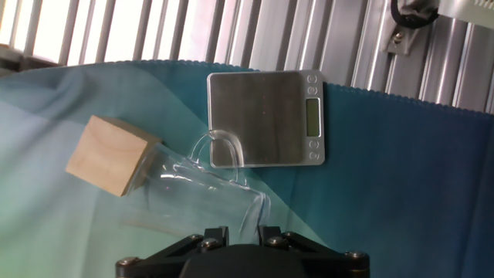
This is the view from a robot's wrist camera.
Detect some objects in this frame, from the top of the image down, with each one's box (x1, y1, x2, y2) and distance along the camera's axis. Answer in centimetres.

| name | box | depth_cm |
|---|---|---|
| silver digital scale | [208, 70, 325, 168] | 38.1 |
| wooden block | [66, 116, 162, 196] | 33.4 |
| clear plastic pitcher | [126, 131, 270, 244] | 39.2 |

